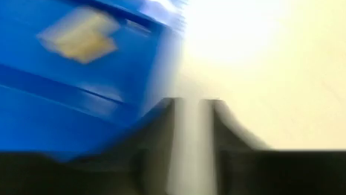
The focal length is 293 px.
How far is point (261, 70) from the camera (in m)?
0.300
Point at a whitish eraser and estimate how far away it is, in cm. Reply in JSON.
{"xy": [82, 36], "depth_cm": 25.2}
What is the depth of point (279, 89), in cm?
30.5
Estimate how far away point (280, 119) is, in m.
0.310
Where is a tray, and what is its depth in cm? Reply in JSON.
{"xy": [38, 84], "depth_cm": 26.7}
